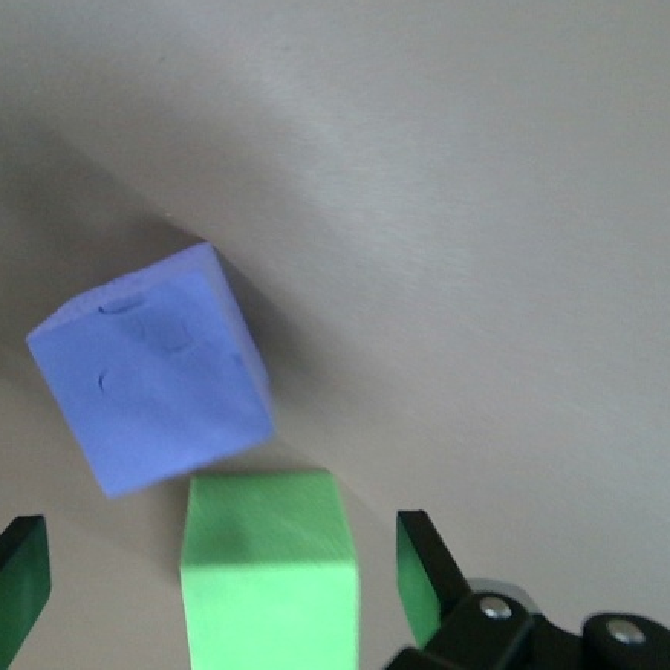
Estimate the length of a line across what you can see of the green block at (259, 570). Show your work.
Physical size ≈ 5.8 cm
Edge pixels: (181, 570), (357, 570)
Apparent size = 357 - 181 = 176 px
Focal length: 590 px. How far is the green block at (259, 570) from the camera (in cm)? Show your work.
Distance from the camera = focal length · physical size / apparent size = 590 · 5.8 / 176 = 19.4 cm
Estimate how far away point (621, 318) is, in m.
0.238
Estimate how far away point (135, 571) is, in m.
0.259
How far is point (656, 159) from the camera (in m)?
0.224
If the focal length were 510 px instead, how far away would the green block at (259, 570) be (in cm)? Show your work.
Distance from the camera = focal length · physical size / apparent size = 510 · 5.8 / 176 = 16.8 cm
